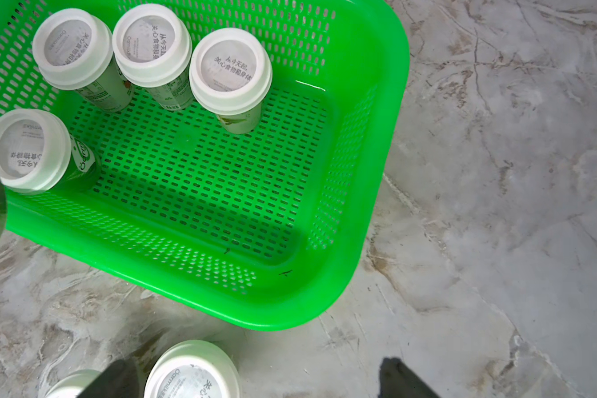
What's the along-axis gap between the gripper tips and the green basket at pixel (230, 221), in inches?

About 8.1 inches.

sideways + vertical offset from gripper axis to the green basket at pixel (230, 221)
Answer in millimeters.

31 millimeters left, 65 millimeters down.

